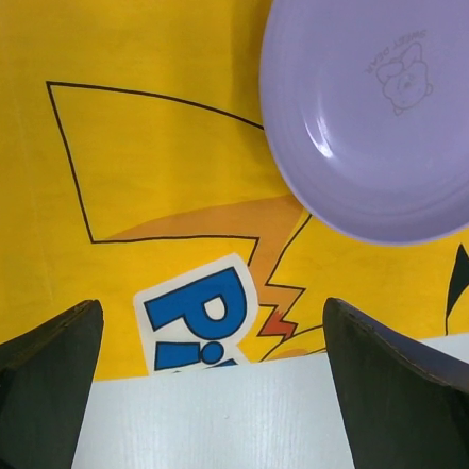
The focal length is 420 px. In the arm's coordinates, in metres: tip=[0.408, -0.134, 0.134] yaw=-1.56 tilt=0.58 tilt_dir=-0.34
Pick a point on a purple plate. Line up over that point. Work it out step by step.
Purple plate: pixel (402, 105)
Going straight down, the gripper lands at: (173, 229)
Offset right in the image ≈ 0.142 m
Offset up in the image ≈ 0.070 m
Image right, in the arm's axes = (cos(yaw), sin(yaw)) = (cos(-1.56), sin(-1.56)) = (0.011, -1.000)
Image up, in the arm's axes = (-sin(yaw), cos(yaw)) = (1.000, 0.011)
Move = offset right * image right + offset up * image up = 0.142 * (0.011, -1.000) + 0.070 * (1.000, 0.011) = (0.072, -0.141) m
New position = tip + move = (0.408, -0.134) + (0.072, -0.141) = (0.480, -0.275) m
Length of the move = sqrt(0.072^2 + (-0.141)^2) = 0.158 m
Lined up to begin with (within 0.02 m)? 0.158 >= 0.02, so no
